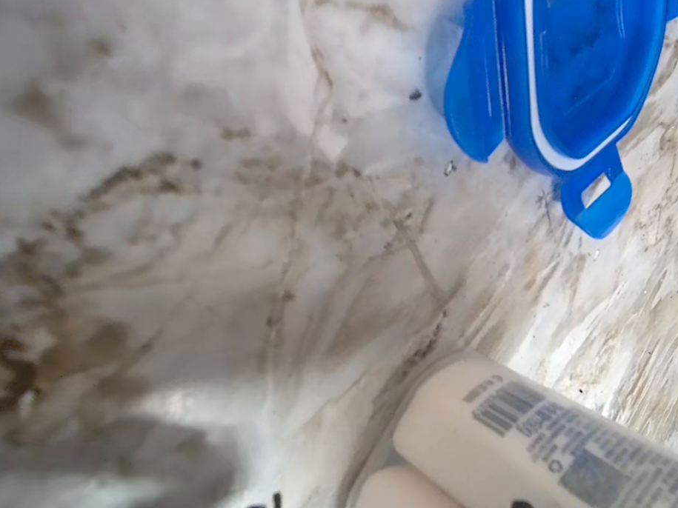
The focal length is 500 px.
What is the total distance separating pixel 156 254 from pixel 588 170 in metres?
0.128

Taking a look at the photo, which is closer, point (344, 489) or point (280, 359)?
point (280, 359)

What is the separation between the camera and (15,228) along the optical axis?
0.229 feet

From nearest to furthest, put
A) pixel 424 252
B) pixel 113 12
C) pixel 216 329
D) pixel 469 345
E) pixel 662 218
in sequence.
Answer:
1. pixel 113 12
2. pixel 216 329
3. pixel 424 252
4. pixel 469 345
5. pixel 662 218

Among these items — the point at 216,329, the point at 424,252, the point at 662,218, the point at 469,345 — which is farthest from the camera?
the point at 662,218

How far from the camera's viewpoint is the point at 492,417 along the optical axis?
0.378 feet

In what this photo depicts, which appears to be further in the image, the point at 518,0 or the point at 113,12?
the point at 518,0

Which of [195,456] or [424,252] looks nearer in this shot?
[195,456]

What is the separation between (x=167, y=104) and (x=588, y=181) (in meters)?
0.129

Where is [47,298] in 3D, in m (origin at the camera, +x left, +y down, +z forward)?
(0.040, 0.006, 0.075)

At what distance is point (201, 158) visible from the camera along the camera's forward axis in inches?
3.22

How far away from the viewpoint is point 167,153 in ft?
0.258

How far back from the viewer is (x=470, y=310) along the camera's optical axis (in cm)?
14.2

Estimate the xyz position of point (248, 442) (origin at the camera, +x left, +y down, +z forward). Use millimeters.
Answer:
(18, 36, 104)

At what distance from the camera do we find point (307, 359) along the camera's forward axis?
0.108m

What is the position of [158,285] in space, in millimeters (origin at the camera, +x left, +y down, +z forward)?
(28, 5, 84)

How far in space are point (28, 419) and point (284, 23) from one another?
6.8 centimetres

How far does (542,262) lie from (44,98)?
14.2 cm

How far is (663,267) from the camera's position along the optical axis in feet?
0.808

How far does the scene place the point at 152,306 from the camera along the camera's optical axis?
84 mm

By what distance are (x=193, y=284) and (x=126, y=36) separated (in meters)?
0.037

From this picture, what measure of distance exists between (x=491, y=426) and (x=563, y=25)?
101 mm

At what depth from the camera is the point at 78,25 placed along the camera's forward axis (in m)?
0.067
